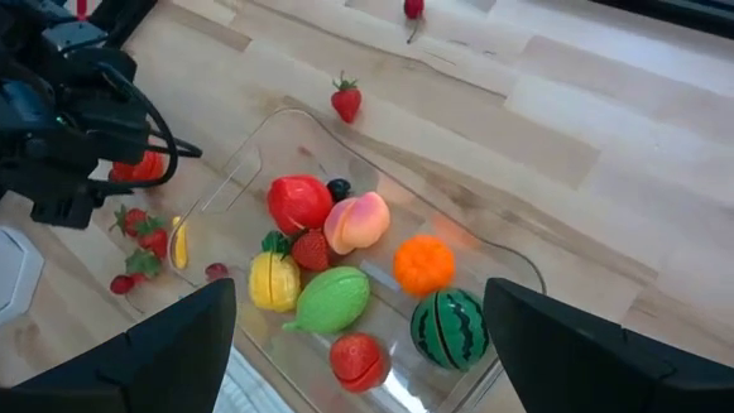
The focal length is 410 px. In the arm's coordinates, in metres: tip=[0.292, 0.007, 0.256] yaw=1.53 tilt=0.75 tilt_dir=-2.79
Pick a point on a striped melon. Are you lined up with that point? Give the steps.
Striped melon: at (449, 323)
Spot straight below the gripper: (445, 338)
Error right in the picture: about 0.004 m
Error up in the picture: about 0.009 m
Picture right, in the arm's axes = (cos(yaw), sin(yaw)) = (cos(1.53), sin(1.53)) = (0.041, 0.999)
Picture up, in the arm's axes = (-sin(yaw), cos(yaw)) = (-0.999, 0.041)
Move = error right * picture right + error up * picture up = 0.004 * (0.041, 0.999) + 0.009 * (-0.999, 0.041) = (-0.009, 0.004) m
New position = tip + move = (0.292, 0.007) + (-0.009, 0.004) = (0.283, 0.011) m
Distance to move = sqrt((-0.009)^2 + 0.004^2) = 0.010 m
Lined up (within 0.02 m)? 0.010 < 0.02, so yes
